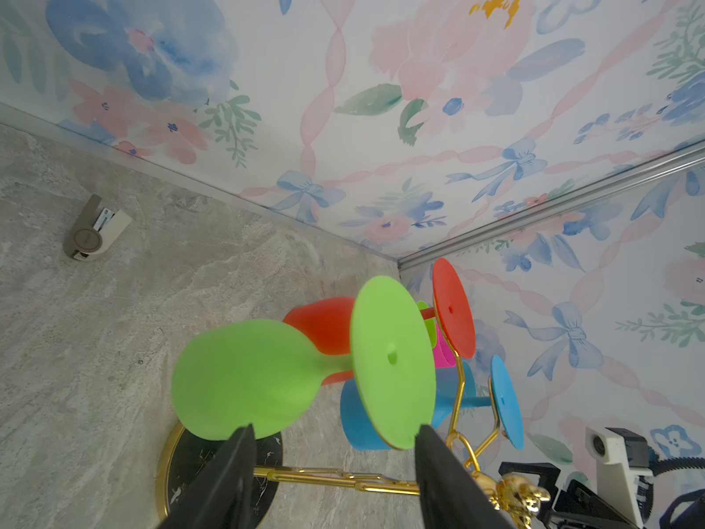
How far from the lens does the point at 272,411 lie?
0.17m

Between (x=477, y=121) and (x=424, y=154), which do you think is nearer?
(x=477, y=121)

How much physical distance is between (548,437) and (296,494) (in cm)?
61.4

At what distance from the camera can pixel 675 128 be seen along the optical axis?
1.935ft

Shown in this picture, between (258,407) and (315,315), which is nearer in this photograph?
(258,407)

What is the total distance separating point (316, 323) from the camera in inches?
11.28

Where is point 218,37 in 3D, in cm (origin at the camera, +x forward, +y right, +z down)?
(28.9, -13.3, -20.8)

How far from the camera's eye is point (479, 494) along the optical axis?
0.07m

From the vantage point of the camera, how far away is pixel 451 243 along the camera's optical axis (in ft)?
2.95

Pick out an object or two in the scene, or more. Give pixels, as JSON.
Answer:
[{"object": "green wine glass", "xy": [248, 375]}]

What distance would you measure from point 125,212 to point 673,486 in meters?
1.01

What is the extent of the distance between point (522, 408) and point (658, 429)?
229 millimetres

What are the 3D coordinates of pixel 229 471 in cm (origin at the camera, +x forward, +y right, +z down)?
(6.9, -3.0, 4.7)

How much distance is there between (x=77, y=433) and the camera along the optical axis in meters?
0.25

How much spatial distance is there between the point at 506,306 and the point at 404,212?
1.241 ft

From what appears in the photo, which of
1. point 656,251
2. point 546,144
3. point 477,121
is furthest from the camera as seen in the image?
point 656,251

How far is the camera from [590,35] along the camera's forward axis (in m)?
0.38

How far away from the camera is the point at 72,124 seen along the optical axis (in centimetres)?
32.2
